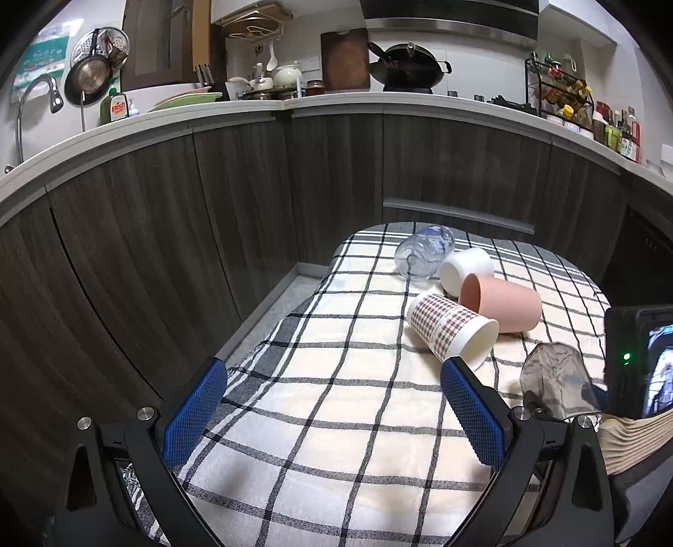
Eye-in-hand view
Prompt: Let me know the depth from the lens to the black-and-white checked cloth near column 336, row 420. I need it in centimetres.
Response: 21.7 cm

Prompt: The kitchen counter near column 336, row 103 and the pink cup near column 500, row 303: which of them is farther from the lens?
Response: The kitchen counter

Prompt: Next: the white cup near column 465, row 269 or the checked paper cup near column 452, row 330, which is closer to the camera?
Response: The checked paper cup

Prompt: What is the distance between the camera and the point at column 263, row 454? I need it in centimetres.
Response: 18.6 cm

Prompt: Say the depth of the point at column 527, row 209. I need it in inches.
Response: 27.2 in

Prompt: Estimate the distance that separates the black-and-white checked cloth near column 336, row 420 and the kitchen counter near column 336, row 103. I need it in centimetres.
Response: 89.5 cm

